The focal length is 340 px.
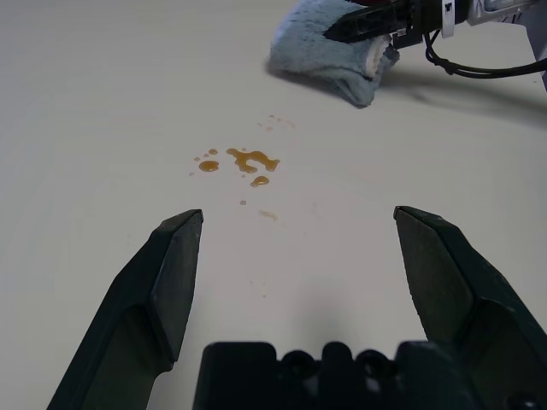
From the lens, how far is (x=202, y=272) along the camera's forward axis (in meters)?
0.190

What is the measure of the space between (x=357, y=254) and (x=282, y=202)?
0.064 m

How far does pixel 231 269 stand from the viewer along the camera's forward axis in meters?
0.194

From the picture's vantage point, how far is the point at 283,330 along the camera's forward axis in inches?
6.63

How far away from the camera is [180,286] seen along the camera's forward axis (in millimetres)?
97

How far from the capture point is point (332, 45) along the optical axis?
13.98 inches

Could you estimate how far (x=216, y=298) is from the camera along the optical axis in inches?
7.05

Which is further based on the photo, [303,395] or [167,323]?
[167,323]

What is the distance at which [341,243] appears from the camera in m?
0.216

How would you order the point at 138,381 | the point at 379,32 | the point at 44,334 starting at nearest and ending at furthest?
the point at 138,381 → the point at 44,334 → the point at 379,32

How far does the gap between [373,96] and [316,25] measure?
0.325 ft

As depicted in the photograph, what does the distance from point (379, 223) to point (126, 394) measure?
0.636ft

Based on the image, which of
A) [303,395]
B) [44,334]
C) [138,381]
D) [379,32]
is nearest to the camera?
[303,395]

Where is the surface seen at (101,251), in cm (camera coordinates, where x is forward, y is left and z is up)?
(19.3, 9.9, -2.6)

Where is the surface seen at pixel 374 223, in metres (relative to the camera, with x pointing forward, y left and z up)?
(0.232, -0.070, -0.011)

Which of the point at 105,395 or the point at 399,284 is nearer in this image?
the point at 105,395

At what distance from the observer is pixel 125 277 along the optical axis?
8.2 centimetres

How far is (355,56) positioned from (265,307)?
0.285 m

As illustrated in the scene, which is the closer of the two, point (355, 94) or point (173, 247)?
point (173, 247)

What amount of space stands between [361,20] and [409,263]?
1.018 feet

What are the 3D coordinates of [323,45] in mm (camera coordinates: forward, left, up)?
(358, -53, 172)

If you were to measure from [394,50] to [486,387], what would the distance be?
36.8 centimetres

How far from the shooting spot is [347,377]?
0.055 metres
